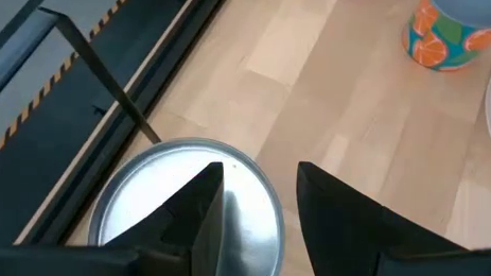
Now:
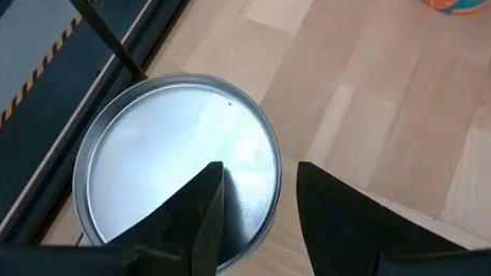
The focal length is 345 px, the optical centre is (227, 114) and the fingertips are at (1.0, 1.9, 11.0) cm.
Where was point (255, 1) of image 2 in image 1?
[254, 52]
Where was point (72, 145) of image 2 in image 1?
[73, 190]
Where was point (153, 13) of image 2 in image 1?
[158, 61]
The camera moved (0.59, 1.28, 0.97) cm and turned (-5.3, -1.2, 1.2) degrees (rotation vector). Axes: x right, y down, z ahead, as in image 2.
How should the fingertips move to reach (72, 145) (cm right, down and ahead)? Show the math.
Match in image 1: (73, 190)
Lens distortion: small
With the camera's turn undone = (73, 190) rotated by (5.3, 1.2, -1.2) degrees = (85, 160)
Disparity in y = 160 - 145 = 15 px
Pixels from centre = 160 - 114 = 46 px
Depth = (focal length * move down - pixels from centre * move ahead) / disparity = (345 * 1.28 - 46 * 0.97) / 15 = (441.6 - 44.62) / 15 = 396.98 / 15 = 26.5 cm
Right of the camera = (x - centre x) * depth / focal length = (72 - 227) * 26.5 / 345 = -11.9 cm
Down from the camera = (y - centre y) * depth / focal length = (145 - 114) * 26.5 / 345 = 2.4 cm
From the fingertips = (right, down, depth) - fingertips = (-11.9, 2.4, 26.5) - (1.0, 1.9, 11.0) = (-12.9, 0.5, 15.5) cm
Would closing now pinch that exact spot? no
